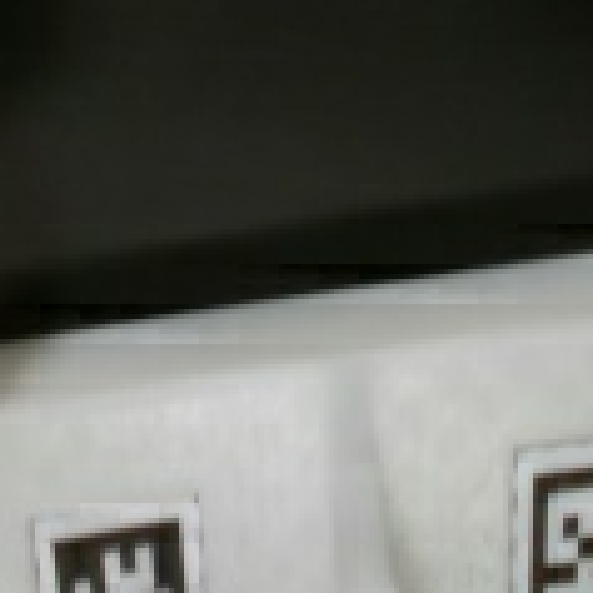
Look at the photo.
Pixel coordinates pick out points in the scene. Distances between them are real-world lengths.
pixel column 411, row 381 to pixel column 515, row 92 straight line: 0.030 metres
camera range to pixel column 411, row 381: 0.120 metres
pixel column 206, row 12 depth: 0.116 metres
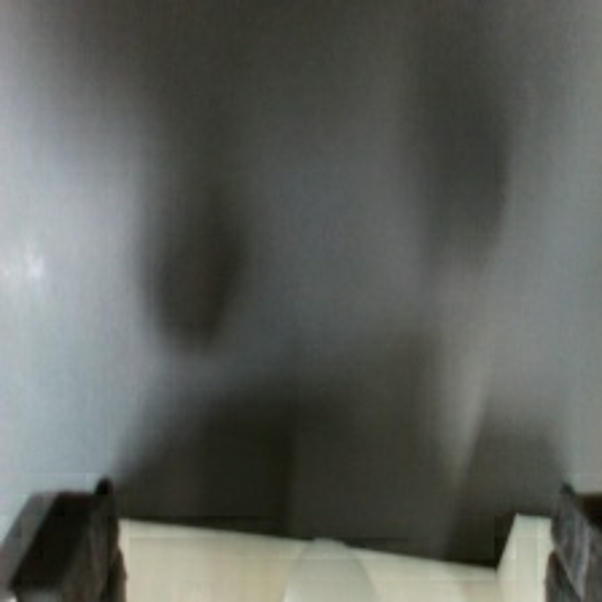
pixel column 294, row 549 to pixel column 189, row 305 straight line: 0.051 metres
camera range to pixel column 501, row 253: 0.096 metres
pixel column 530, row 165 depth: 0.089 metres
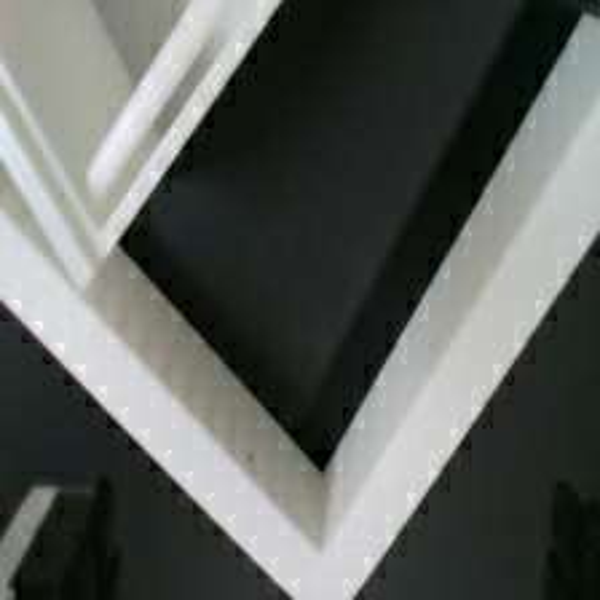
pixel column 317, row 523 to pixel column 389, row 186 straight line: 0.089 metres
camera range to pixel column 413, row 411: 0.159 metres
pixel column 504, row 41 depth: 0.153 metres
